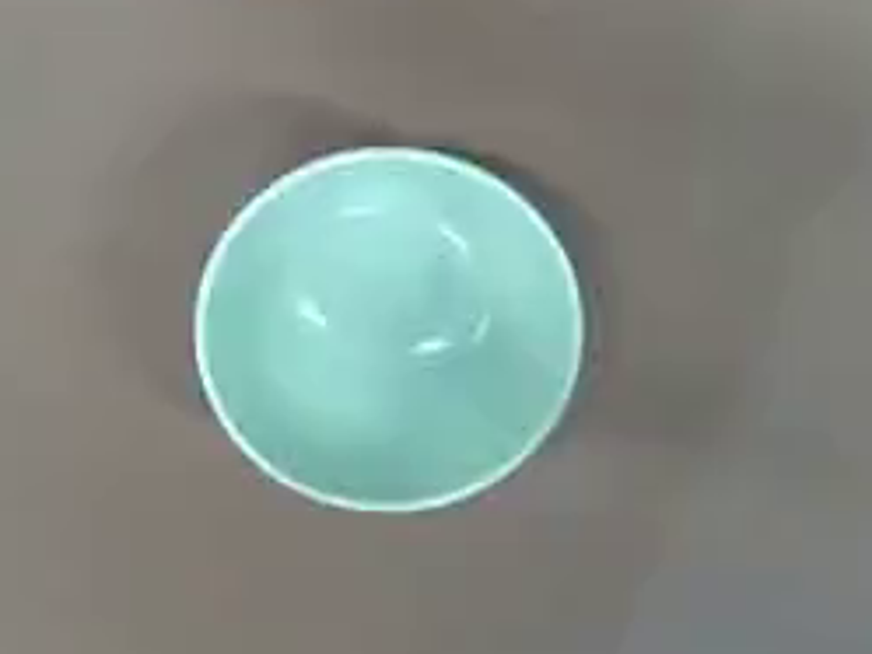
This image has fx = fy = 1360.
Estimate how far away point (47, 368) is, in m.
0.484
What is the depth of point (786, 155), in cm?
46.1
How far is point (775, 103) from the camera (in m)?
0.455
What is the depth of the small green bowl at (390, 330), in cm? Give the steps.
Physical span ≈ 12.4 cm
Opposite edges: (194, 330), (583, 330)
Span in pixels = 583 − 194 = 389 px
Depth = focal length × physical span ÷ span in pixels = 1360 × 12.4 ÷ 389 = 43.4 cm
